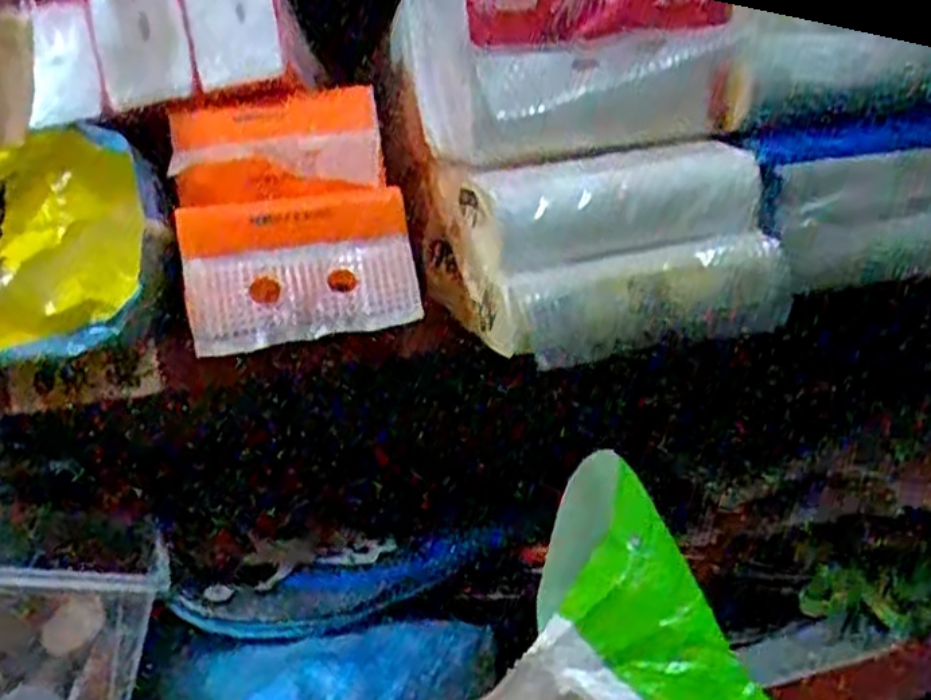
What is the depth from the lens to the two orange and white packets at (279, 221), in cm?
61.6
